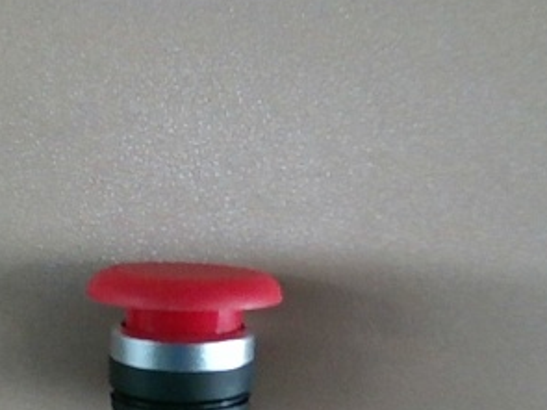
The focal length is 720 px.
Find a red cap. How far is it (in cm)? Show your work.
Position in the image: (175, 301)
Endpoints: (104, 302), (279, 302)
Apparent size = 279 - 104 = 175 px
Real size ~ 3.5 cm
Depth = focal length * real size / apparent size = 720 * 3.5 / 175 = 14.4 cm
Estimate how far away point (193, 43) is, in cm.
15.8
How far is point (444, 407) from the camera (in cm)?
16.2
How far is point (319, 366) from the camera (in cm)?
16.3
